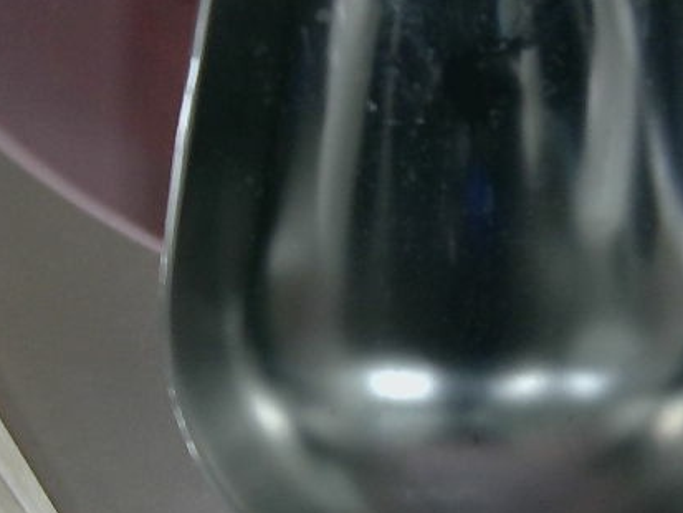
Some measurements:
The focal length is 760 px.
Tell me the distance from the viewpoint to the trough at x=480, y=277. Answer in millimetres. 118 millimetres
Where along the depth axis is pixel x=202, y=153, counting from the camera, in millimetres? 121 millimetres
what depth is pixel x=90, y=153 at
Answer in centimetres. 13.1 centimetres
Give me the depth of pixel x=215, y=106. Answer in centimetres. 12.2 centimetres
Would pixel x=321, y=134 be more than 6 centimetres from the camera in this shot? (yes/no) yes
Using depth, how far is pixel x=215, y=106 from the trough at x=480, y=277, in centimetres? 4.9 centimetres
